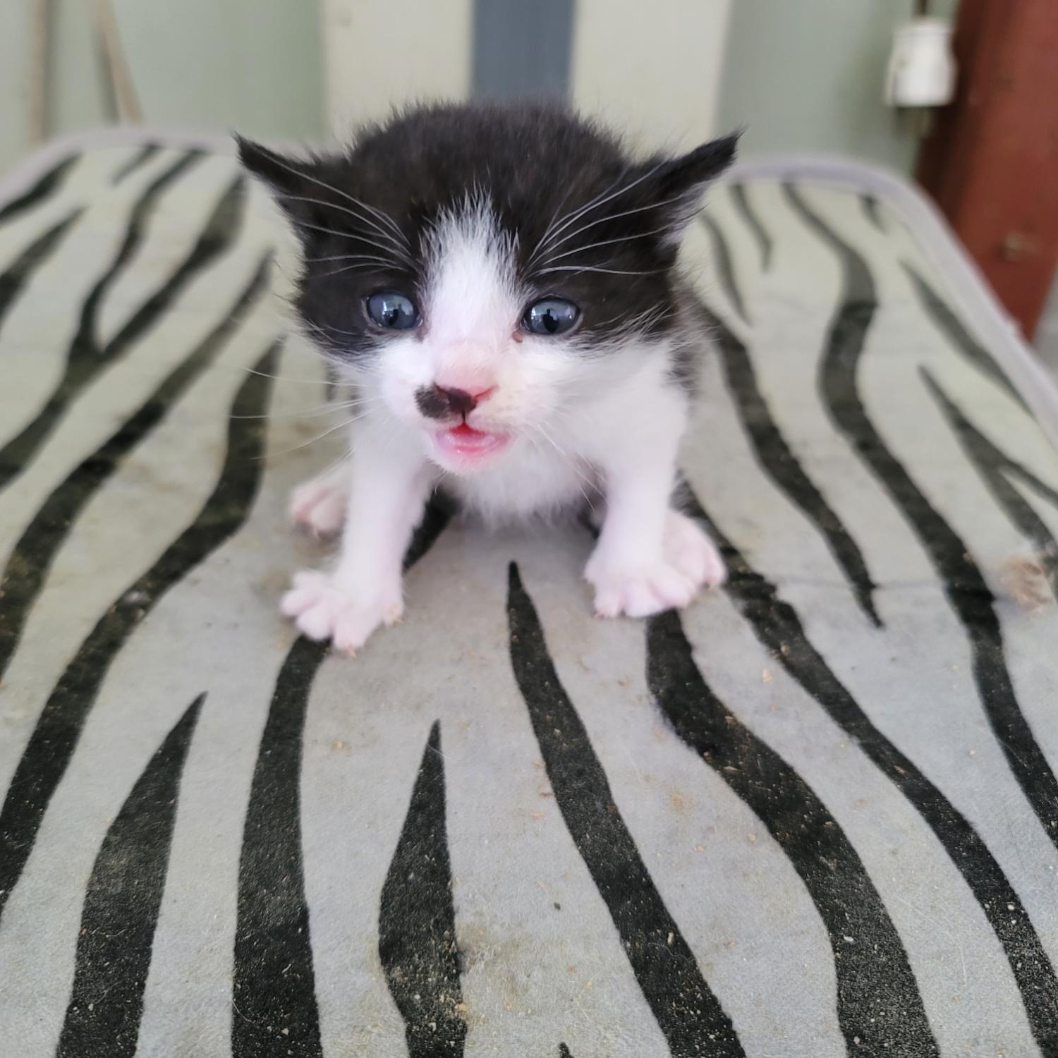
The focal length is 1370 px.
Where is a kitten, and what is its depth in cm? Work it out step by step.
Pixel: (497, 345)
Opposite edges: (476, 104), (603, 616)
Span in pixels = sqrt((603 - 476)^2 + (616 - 104)^2) = 528 px
True span ≈ 9.5 cm
Distance from the camera = focal length * true span / span in pixels = 1370 * 9.5 / 528 = 24.6 cm
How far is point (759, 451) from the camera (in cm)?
34.7
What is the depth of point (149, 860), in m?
0.23
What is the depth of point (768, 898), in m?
0.23
